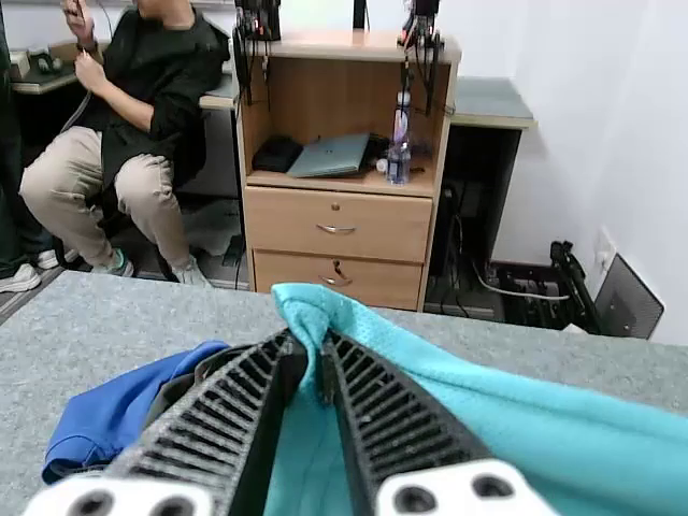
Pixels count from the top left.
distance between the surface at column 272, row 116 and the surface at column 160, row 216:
0.44 m
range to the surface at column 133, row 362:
0.63 m
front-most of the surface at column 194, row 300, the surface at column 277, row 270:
the surface at column 194, row 300
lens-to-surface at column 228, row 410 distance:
0.10 m
